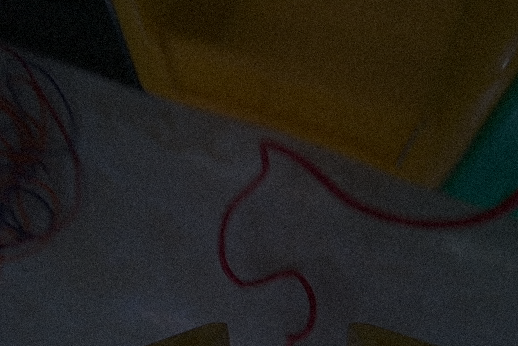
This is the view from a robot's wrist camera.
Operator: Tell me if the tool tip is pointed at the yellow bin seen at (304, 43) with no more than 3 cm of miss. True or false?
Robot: false
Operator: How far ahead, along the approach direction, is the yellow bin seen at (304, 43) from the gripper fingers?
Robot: 10.3 cm ahead.
